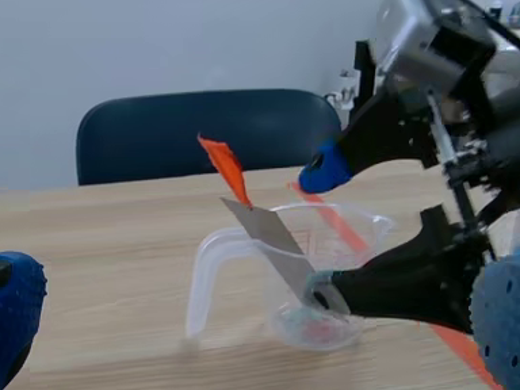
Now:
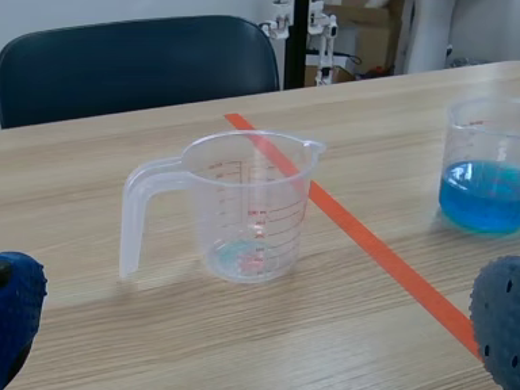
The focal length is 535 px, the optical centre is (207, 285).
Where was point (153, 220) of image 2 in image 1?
[220, 281]
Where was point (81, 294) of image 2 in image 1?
[149, 349]
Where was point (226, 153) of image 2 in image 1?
[297, 223]
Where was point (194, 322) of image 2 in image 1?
[256, 385]
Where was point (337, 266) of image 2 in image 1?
[402, 339]
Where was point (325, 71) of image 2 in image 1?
hidden
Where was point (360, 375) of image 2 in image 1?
out of view
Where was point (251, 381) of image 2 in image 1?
out of view
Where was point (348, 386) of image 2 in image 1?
out of view
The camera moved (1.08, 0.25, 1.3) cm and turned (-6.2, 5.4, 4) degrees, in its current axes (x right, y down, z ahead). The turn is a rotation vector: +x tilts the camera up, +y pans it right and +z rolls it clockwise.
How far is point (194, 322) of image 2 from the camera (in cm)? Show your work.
Same point in image 1: (256, 385)
Lens distortion: small
Corrected for the turn = (256, 385) rotated by (6.2, -5.4, -4) degrees = (210, 324)
Parallax in x = 210 − 194 = 16 px
Pixels from centre = 210 − 207 = 3 px
Depth = (focal length × move right − pixels from centre × move ahead) ÷ parallax = (535 × 1.08 − 3 × 1.3) ÷ 16 = (577.8 − 3.9) ÷ 16 = 573.9 ÷ 16 = 35.9 cm
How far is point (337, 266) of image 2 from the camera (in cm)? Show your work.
Same point in image 1: (402, 339)
Lens distortion: small
Corrected for the turn = (402, 339) rotated by (6.2, -5.4, -4) degrees = (347, 269)
Parallax in x = 347 − 337 = 10 px
Pixels from centre = 347 − 207 = 140 px
Depth = (focal length × move right − pixels from centre × move ahead) ÷ parallax = (535 × 1.08 − 140 × 1.3) ÷ 10 = (577.8 − 182) ÷ 10 = 395.8 ÷ 10 = 39.6 cm
